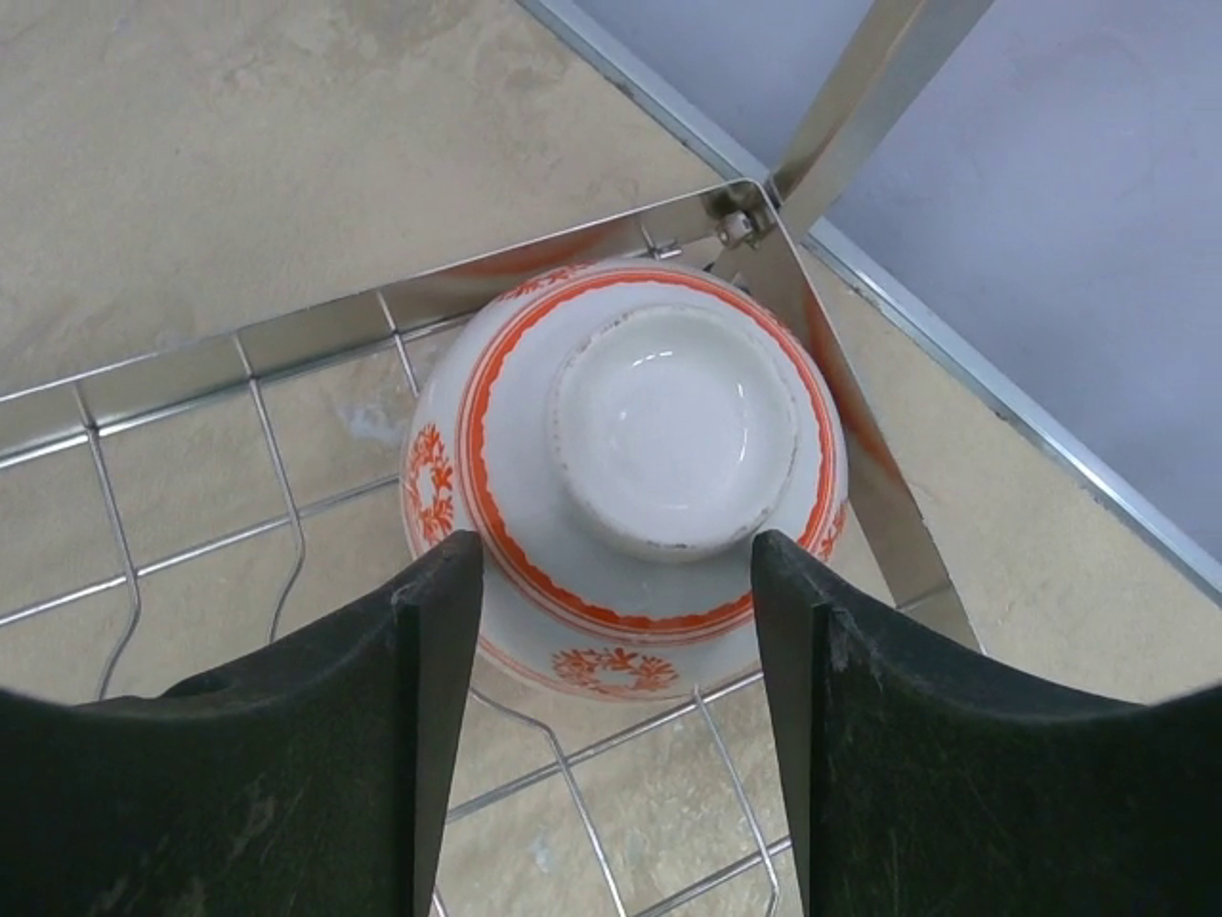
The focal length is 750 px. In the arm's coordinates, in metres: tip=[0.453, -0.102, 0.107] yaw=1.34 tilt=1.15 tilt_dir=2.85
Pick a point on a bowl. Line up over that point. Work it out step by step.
Bowl: pixel (625, 419)
Spot straight below the gripper: (617, 548)
Offset right in the picture ≈ 0.000 m
Offset up in the picture ≈ 0.022 m
Picture right, in the arm's axes = (cos(yaw), sin(yaw)) = (cos(1.34), sin(1.34)) = (0.229, 0.973)
Picture up, in the arm's axes = (-sin(yaw), cos(yaw)) = (-0.973, 0.229)
Move = offset right · picture right + offset up · picture up = 0.000 · (0.229, 0.973) + 0.022 · (-0.973, 0.229) = (-0.021, 0.005) m
Goal = tip + move = (0.453, -0.102) + (-0.021, 0.005) = (0.432, -0.097) m
Length of the move = √((-0.021)² + 0.005²) = 0.022 m
Already lined up (within 0.02 m)? 0.022 ≥ 0.02, so no
